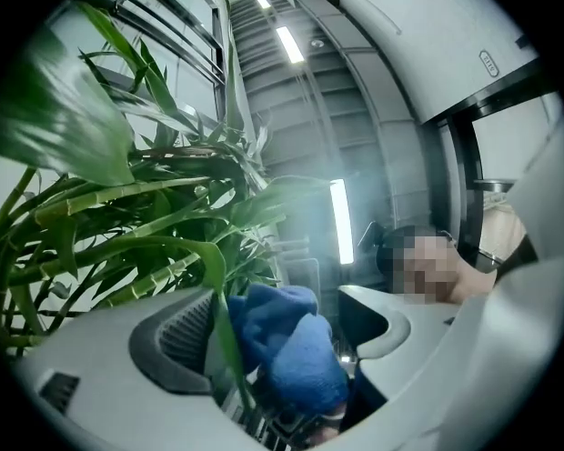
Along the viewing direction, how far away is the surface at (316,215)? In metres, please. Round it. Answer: 2.18 m
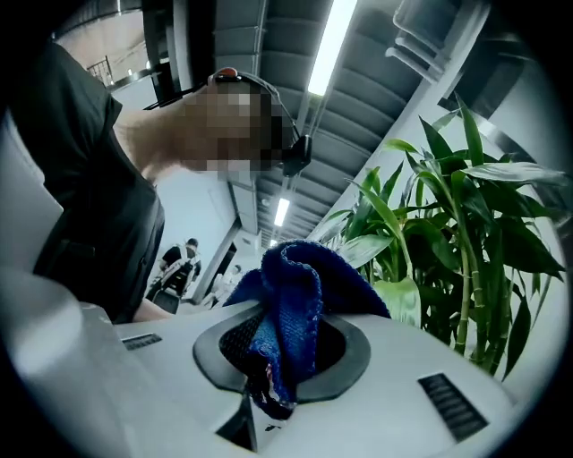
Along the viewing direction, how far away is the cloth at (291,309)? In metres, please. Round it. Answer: 0.08 m
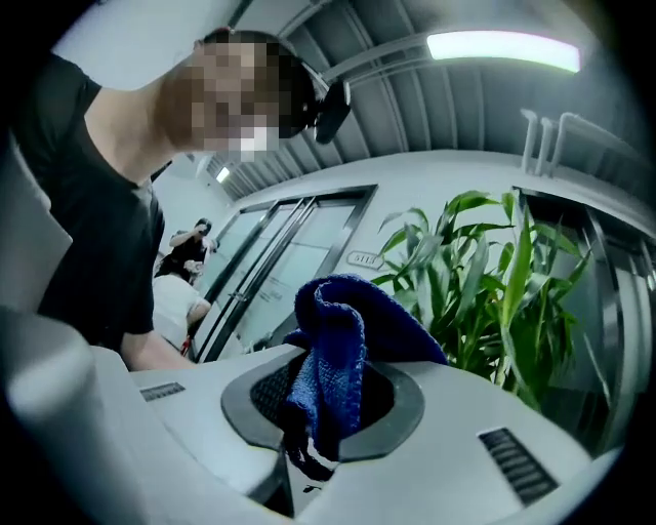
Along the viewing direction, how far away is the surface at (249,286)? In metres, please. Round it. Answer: 1.56 m
